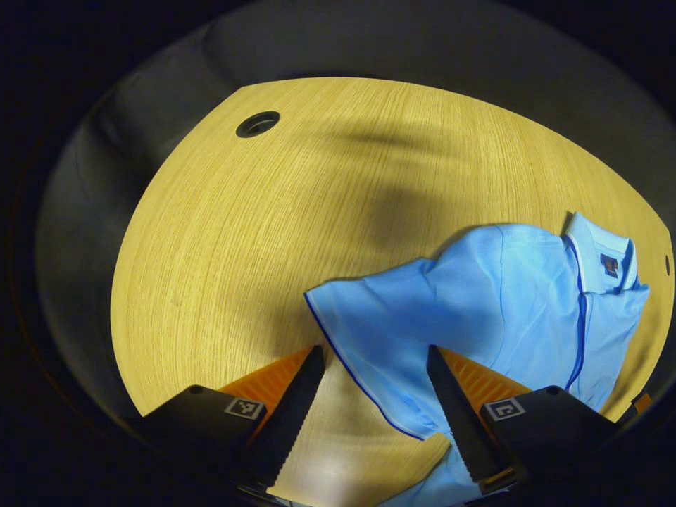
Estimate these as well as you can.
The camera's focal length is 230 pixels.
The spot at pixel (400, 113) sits 210 mm from the camera.
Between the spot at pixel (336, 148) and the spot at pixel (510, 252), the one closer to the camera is the spot at pixel (510, 252).
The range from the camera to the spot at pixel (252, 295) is 173 mm.
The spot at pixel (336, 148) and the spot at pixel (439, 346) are 215 mm apart.
